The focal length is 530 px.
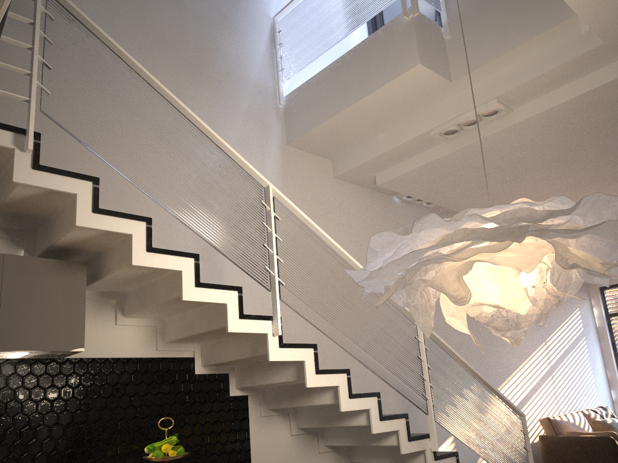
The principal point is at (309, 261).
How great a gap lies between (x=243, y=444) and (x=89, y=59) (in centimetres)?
280

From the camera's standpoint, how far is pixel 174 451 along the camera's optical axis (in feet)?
10.4

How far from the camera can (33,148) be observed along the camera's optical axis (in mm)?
2609

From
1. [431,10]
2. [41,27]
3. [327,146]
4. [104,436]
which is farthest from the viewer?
[431,10]

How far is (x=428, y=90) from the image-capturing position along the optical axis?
4.43 meters

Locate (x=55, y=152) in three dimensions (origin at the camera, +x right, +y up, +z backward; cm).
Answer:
(-171, 73, -360)

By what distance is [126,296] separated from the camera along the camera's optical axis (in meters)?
3.64

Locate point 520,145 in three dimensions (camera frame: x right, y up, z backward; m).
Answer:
(1.92, 1.05, -4.84)

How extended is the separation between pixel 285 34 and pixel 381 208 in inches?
81.9

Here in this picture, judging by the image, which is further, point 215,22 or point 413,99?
point 215,22

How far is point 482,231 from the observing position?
1701 mm

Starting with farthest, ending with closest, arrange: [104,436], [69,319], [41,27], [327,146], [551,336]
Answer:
1. [551,336]
2. [327,146]
3. [41,27]
4. [104,436]
5. [69,319]

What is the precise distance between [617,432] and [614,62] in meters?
5.27

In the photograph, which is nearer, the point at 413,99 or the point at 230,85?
the point at 413,99

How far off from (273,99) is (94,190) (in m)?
2.82

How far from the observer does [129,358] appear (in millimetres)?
3585

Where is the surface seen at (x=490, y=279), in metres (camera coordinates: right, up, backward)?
(0.63, -0.06, -1.86)

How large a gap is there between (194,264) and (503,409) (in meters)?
3.30

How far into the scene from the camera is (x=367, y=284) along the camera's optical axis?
2.17 meters

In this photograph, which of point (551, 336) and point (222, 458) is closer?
point (222, 458)

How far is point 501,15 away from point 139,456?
4.11 meters

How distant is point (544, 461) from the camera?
6.64 metres

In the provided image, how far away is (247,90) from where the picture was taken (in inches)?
196
